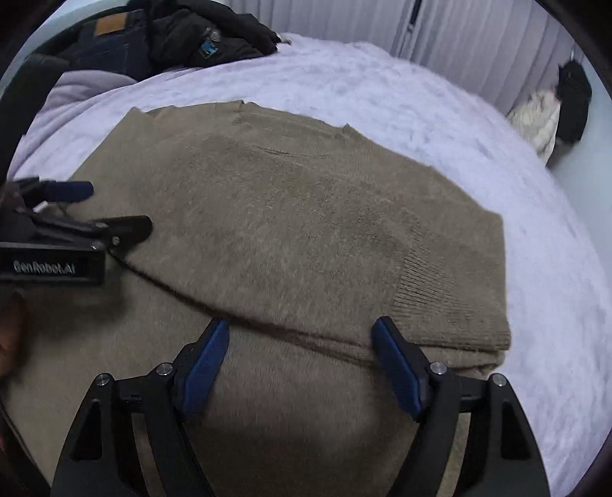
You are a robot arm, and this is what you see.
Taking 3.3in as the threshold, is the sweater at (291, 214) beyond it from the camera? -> Yes
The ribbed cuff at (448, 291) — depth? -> 4.6in
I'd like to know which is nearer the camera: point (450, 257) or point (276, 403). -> Point (276, 403)
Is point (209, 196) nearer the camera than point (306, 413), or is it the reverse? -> Point (306, 413)
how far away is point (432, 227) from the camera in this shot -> 5.6in
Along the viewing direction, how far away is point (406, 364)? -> 3.0in
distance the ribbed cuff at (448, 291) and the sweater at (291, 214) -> 4.0in
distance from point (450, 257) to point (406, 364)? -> 3.5in
